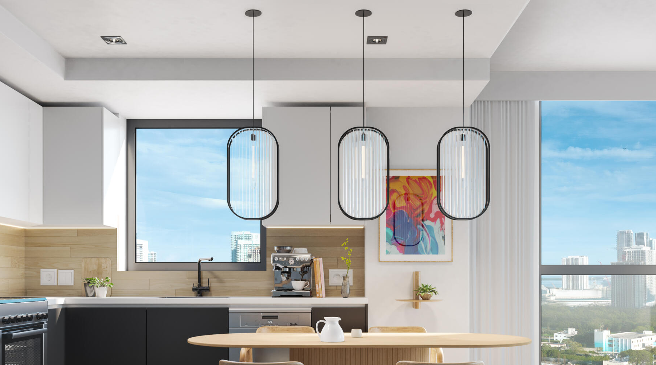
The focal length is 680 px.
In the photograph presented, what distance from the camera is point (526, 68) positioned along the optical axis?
540 centimetres

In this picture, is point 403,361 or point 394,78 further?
point 394,78

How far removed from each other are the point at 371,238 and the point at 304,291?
65 cm

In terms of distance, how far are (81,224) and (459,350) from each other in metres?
2.97

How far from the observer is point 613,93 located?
5.48m

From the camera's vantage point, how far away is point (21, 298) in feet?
14.9

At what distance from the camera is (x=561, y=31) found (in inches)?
179

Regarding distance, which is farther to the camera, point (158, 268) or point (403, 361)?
point (158, 268)

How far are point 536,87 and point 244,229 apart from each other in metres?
2.62

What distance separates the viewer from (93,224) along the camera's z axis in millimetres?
5022

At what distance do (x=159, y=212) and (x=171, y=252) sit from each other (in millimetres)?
352

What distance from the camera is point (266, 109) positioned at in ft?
16.8

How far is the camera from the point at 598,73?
216 inches

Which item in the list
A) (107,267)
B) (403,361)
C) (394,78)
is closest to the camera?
(403,361)

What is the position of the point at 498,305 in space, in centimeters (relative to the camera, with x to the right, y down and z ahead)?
(137, 99, 540)

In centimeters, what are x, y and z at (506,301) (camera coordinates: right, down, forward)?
(143, 96, 540)

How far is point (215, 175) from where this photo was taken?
5701 millimetres

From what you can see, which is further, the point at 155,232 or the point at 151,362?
the point at 155,232

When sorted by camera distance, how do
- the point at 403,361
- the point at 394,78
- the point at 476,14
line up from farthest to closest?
the point at 394,78, the point at 476,14, the point at 403,361

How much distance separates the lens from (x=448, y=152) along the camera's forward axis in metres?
3.32

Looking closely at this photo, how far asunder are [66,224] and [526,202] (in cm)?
356

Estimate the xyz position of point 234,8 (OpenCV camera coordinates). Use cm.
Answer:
(-50, -92, 370)

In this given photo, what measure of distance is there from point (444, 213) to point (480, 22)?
4.14 feet
